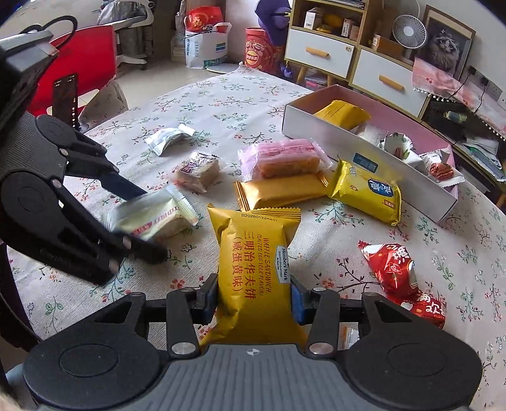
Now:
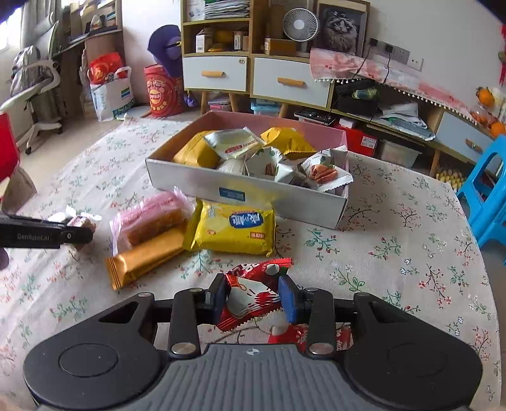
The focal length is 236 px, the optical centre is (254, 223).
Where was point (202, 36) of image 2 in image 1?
[313, 14]
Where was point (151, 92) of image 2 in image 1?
[249, 53]
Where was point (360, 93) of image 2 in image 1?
[451, 115]
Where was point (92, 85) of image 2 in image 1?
[187, 32]
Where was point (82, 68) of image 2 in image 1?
[179, 14]
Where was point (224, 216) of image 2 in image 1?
[363, 178]
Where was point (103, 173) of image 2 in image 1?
[221, 107]
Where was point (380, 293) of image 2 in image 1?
[462, 288]
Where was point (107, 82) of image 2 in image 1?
[204, 32]
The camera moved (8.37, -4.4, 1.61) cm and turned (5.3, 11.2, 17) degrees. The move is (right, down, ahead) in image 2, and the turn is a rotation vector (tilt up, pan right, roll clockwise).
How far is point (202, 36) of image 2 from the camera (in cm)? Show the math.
In image 1: (313, 14)
Lens distortion: too large to triangulate
Depth by eye ~ 88.5 cm
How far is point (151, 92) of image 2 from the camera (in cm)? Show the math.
In image 1: (249, 53)
Lens distortion: too large to triangulate
Depth by eye ~ 120.7 cm
